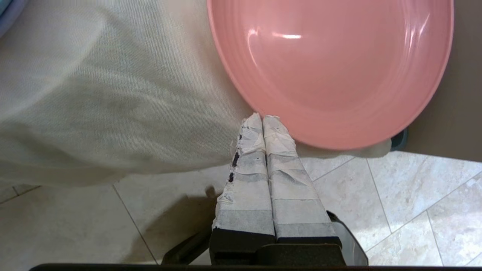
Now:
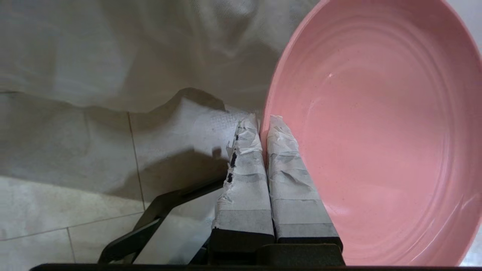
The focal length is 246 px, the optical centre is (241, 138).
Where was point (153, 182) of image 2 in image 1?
[158, 239]
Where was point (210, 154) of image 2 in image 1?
[204, 195]
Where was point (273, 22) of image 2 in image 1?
[170, 142]
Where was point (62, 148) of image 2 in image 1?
[62, 238]
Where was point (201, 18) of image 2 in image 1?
[99, 162]
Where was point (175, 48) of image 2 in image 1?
[96, 179]
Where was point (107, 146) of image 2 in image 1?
[104, 221]
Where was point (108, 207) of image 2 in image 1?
out of view
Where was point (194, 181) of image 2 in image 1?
[197, 225]
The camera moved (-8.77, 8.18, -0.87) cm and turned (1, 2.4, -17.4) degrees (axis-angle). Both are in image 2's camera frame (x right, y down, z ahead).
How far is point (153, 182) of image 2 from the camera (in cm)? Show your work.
In image 1: (158, 239)
Lens distortion: small
Without the rotation = (158, 239) rotated by (-1, -2.4, 17.4) degrees = (118, 214)
Disparity in x = 118 - 153 = -35 px
Pixels from centre = 118 - 241 = -123 px
Depth = (focal length × move right - pixels from centre × move ahead) / disparity = (246 × (-8.77) - (-123) × (-0.87)) / (-35) = (-2157.42 - 107.01) / (-35) = -2264.43 / (-35) = 64.7 cm
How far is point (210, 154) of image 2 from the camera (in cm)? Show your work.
In image 1: (204, 195)
Lens distortion: small
Without the rotation = (204, 195) rotated by (-1, -2.4, 17.4) degrees = (177, 185)
Disparity in x = 177 - 210 = -33 px
Pixels from centre = 177 - 241 = -64 px
Depth = (focal length × move right - pixels from centre × move ahead) / disparity = (246 × (-8.77) - (-64) × (-0.87)) / (-33) = (-2157.42 - 55.68) / (-33) = -2213.1 / (-33) = 67.1 cm
